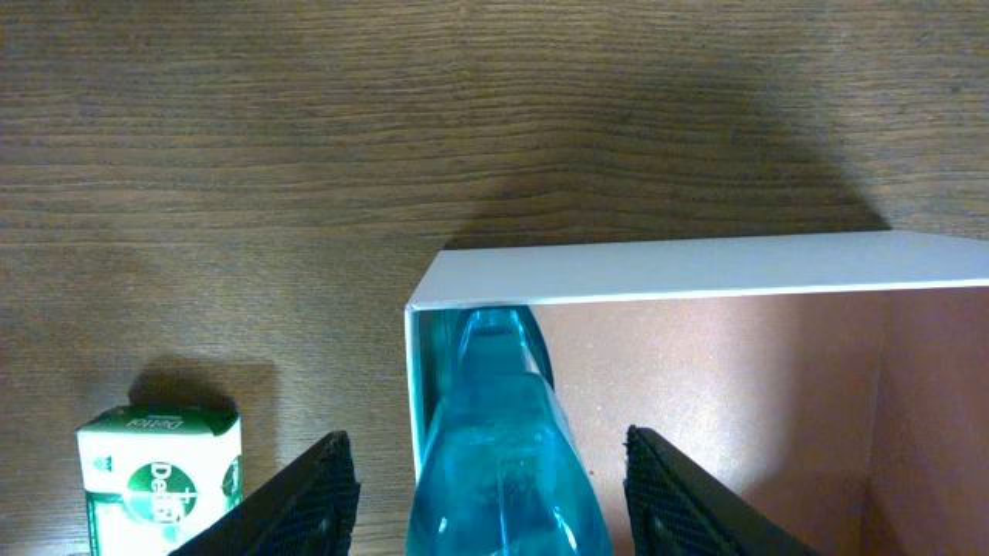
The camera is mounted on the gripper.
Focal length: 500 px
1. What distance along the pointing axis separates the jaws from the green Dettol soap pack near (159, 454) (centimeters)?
7.5 cm
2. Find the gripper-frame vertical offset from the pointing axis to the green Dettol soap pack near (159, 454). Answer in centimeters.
Down: 7.7 cm
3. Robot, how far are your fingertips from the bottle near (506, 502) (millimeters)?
13 mm
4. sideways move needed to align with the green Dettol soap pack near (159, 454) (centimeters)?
Left: 13.2 cm
